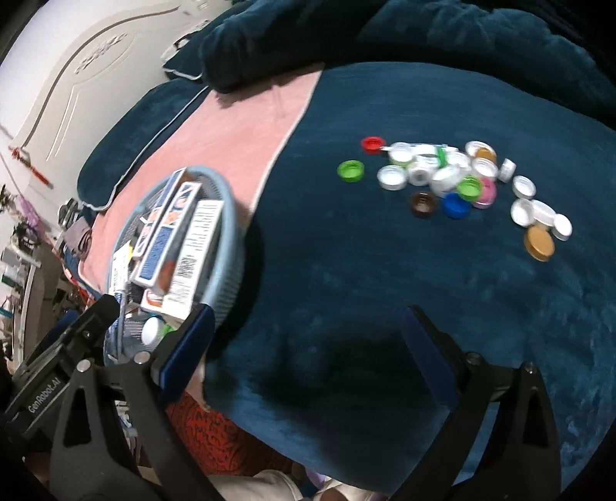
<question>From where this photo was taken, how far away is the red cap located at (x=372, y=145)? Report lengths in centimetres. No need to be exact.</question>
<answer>28</answer>
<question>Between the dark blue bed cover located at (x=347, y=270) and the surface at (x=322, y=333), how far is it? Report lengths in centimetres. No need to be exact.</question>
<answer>6</answer>
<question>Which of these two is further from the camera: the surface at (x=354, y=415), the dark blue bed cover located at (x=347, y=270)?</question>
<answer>dark blue bed cover located at (x=347, y=270)</answer>
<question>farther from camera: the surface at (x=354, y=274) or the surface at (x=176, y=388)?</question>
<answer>surface at (x=354, y=274)</answer>
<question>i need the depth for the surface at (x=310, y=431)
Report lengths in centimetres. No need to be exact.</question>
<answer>16</answer>
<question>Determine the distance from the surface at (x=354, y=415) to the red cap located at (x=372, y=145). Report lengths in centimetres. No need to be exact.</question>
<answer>30</answer>
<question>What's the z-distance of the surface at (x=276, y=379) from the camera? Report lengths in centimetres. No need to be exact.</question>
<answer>19</answer>
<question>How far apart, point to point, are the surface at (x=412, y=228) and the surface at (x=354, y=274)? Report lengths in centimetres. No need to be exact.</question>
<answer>7</answer>
